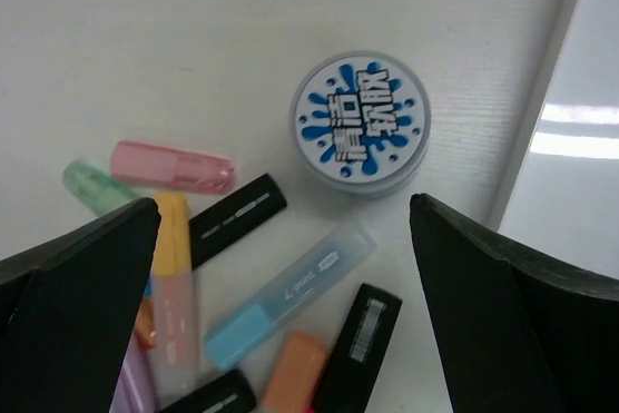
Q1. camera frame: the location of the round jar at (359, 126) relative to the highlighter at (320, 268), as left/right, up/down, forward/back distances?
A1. right by 1 cm, up by 8 cm and back by 5 cm

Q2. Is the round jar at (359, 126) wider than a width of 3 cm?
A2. yes

